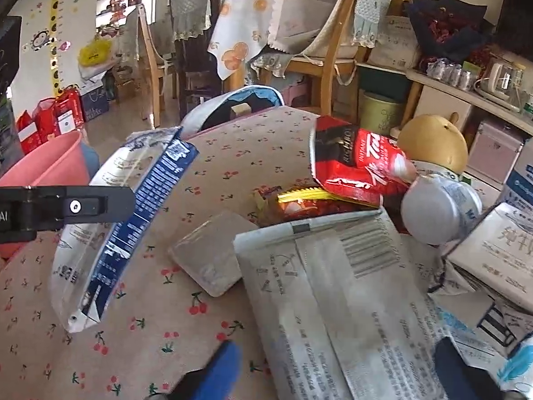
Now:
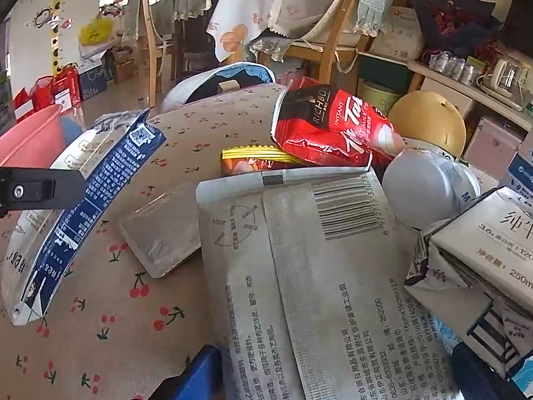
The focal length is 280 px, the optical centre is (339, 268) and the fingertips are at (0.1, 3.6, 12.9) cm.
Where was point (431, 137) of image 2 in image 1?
[437, 159]
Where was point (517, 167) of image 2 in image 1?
[513, 180]
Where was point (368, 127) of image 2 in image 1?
[386, 159]
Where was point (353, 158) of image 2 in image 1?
[378, 190]
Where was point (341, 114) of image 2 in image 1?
[364, 151]
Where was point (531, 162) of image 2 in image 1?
[526, 176]
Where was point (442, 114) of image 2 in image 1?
[445, 137]
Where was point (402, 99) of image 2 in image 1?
[409, 123]
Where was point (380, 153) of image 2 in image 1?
[398, 181]
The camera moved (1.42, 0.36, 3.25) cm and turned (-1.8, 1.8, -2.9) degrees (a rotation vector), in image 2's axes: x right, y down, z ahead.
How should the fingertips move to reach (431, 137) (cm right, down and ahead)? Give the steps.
In image 1: (437, 159)
Lens distortion: too large to triangulate
Estimated depth ≈ 22.1 cm
Right of the camera ≈ 8.2 cm
Down from the camera ≈ -11.7 cm
From the fingertips = (right, down, depth) − fingertips = (8.2, -11.7, 22.1) − (0.1, 3.6, 12.9) = (8.1, -15.3, 9.2) cm
Between the fingers? no
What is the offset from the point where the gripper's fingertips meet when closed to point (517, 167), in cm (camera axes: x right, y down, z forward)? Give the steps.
In image 1: (513, 180)
Lens distortion: too large to triangulate
Estimated depth ≈ 18.7 cm
Right of the camera ≈ 14.8 cm
Down from the camera ≈ -8.4 cm
From the fingertips = (right, down, depth) − fingertips = (14.8, -8.4, 18.7) − (0.1, 3.6, 12.9) = (14.7, -12.0, 5.8) cm
Between the fingers? no
